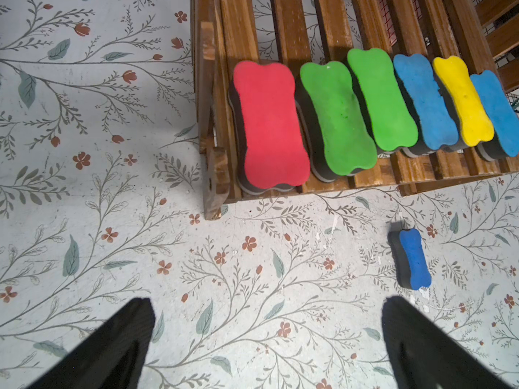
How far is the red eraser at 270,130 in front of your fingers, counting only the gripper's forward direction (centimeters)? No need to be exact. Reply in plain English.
Ignoring sideways offset, the red eraser at 270,130 is ahead of the fingertips along the gripper's pointing direction by 6 cm.
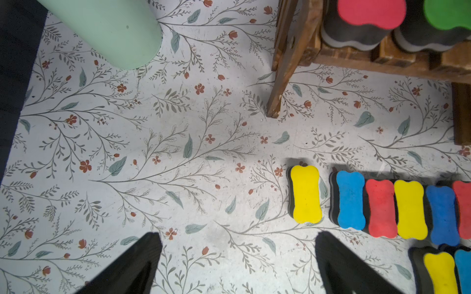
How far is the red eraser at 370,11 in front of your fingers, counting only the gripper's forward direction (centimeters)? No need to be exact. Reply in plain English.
Ignoring sideways offset, the red eraser at 370,11 is ahead of the fingertips along the gripper's pointing direction by 5 cm.
